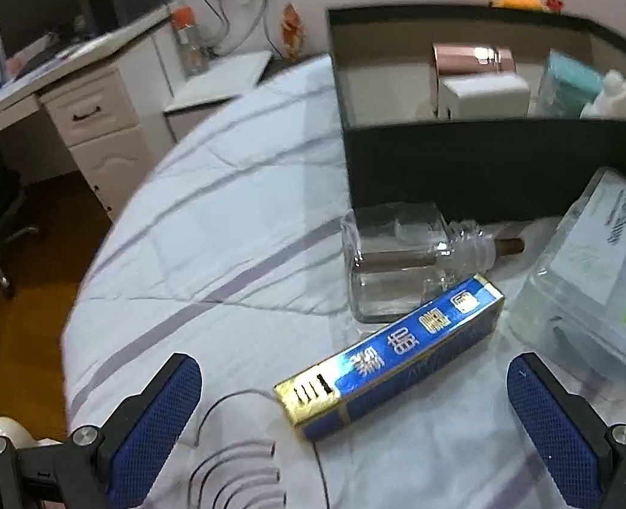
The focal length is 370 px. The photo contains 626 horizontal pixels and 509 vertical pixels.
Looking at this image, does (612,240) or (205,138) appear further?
(205,138)

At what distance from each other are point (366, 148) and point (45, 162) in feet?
7.220

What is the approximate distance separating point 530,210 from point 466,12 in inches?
9.49

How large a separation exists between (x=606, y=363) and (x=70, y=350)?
221 millimetres

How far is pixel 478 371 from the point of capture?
0.363ft

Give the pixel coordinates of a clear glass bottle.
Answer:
(402, 263)

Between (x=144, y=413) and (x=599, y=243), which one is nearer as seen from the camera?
(x=144, y=413)

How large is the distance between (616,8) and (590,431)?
1.776m

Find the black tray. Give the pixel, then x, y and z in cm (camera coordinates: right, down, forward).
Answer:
(540, 154), at (9.1, -4.1, 12.5)

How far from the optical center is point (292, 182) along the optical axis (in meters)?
0.194

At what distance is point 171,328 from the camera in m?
0.143

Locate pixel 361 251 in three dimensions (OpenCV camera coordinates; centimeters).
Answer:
(1.7, -0.1, 13.4)

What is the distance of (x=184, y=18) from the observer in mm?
1032

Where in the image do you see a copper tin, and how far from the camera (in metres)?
(471,58), 0.185 metres

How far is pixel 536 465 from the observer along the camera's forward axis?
8.4 cm

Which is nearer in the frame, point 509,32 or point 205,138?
point 205,138

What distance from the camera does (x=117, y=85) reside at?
816 millimetres

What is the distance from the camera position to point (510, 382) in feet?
0.324

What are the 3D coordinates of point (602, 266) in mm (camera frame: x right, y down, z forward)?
(94, 4, 94)

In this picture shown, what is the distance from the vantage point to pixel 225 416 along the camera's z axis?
0.115 m
